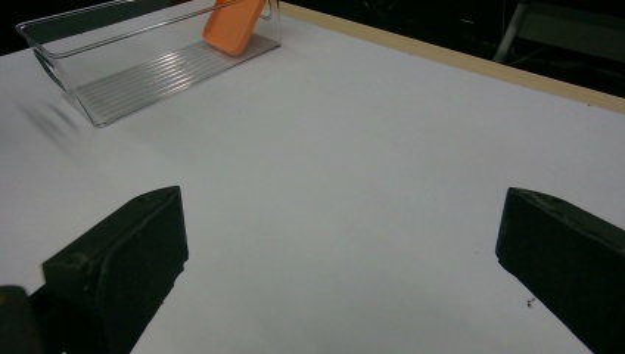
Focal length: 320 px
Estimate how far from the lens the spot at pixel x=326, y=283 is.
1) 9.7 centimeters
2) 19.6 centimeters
2)

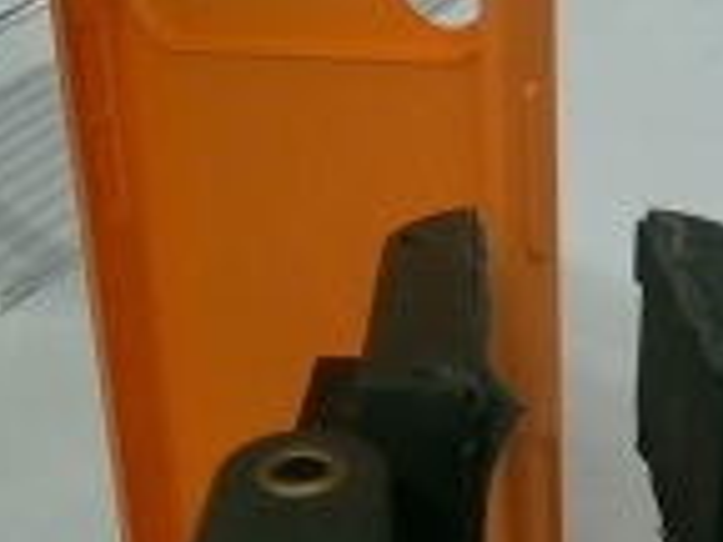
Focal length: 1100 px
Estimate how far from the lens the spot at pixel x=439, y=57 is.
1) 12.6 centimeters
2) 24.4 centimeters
1)

